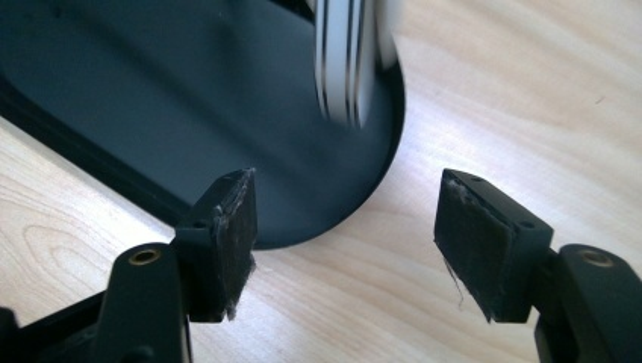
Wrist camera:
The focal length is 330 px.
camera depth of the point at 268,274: 185 mm
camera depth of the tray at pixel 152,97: 201 mm
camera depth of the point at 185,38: 205 mm
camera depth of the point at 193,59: 203 mm
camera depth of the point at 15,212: 195 mm
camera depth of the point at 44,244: 191 mm
